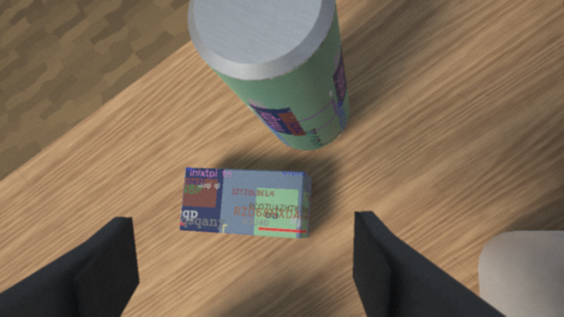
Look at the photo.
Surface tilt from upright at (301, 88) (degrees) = 0
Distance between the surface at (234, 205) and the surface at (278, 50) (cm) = 11.9
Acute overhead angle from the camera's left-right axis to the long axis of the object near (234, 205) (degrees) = 4
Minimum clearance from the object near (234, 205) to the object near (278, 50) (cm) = 1.7
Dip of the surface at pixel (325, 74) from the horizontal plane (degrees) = 90
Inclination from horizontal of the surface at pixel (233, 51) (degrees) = 0
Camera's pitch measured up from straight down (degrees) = 15
